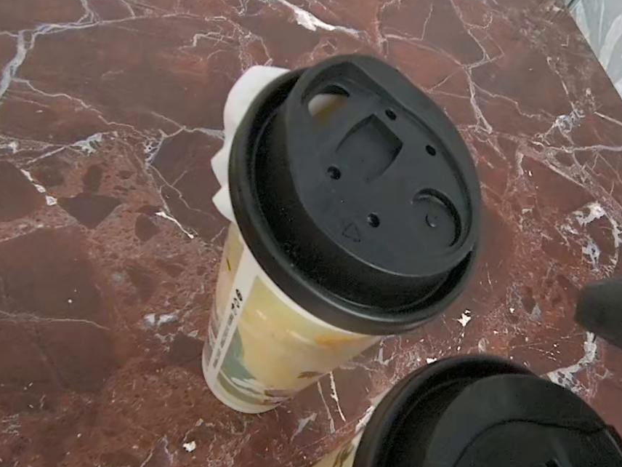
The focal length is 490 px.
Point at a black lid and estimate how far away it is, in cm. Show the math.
Pixel: (352, 169)
Edge pixels: (279, 78), (435, 313)
Apparent span = √((435 - 279)² + (313 - 78)²) = 282 px
Physical span ≈ 8.6 cm
Distance = focal length · physical span / apparent span = 490 · 8.6 / 282 = 14.9 cm
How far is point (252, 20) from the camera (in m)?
0.423
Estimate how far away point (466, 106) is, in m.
0.500
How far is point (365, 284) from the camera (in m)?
0.140
